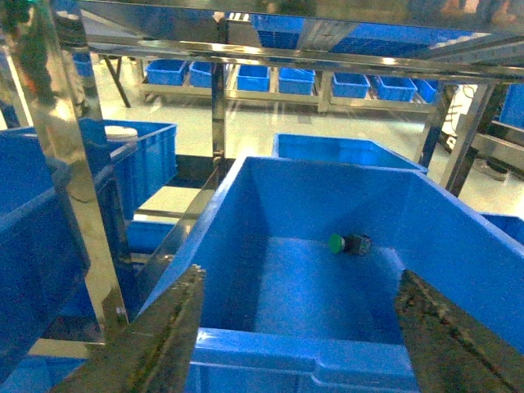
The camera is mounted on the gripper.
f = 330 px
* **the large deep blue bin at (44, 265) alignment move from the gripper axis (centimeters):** left: 28.5; down: 19.6
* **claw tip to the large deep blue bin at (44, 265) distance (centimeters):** 41.6
